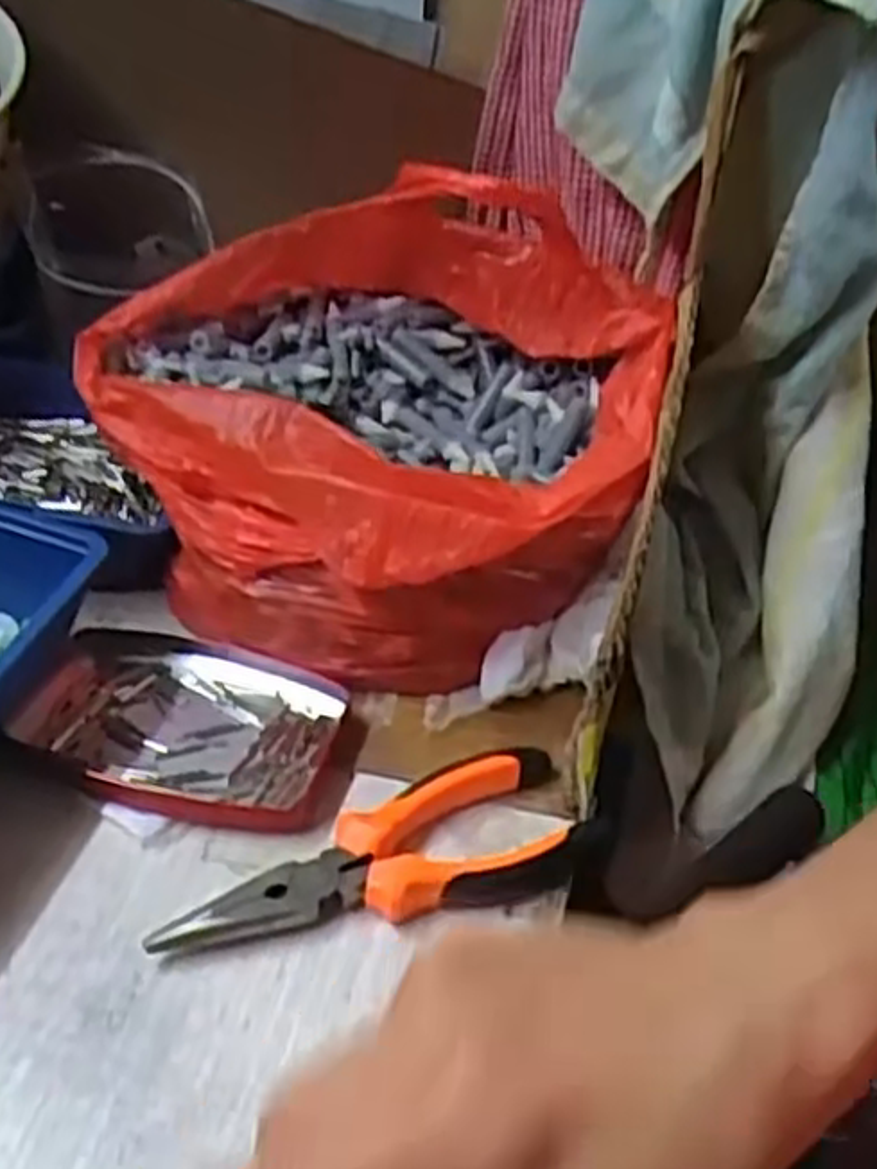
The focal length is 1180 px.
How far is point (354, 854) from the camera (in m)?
0.400
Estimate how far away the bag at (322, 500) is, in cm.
53.0
